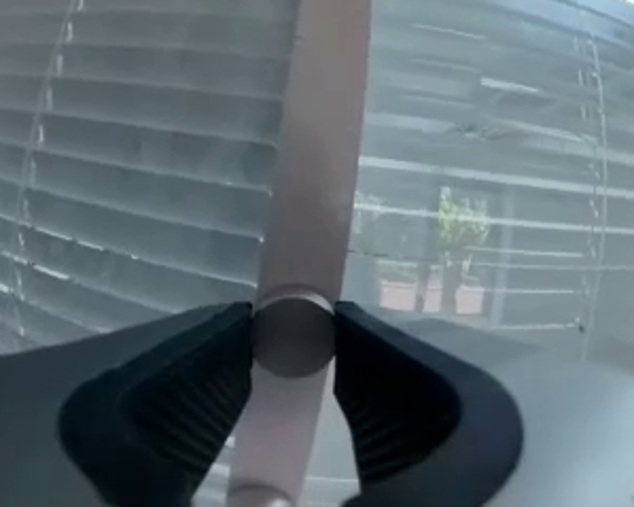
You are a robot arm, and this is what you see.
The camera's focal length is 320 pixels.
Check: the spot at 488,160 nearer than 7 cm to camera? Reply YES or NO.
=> NO
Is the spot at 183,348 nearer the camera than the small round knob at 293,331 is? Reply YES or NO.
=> YES
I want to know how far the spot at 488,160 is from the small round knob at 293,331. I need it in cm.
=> Approximately 12.3 cm
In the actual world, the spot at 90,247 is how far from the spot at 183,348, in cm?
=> Approximately 12.0 cm
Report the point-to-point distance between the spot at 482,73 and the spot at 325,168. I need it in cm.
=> Approximately 10.7 cm
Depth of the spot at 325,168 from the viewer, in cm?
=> Approximately 11.7 cm
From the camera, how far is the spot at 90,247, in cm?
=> Approximately 15.1 cm
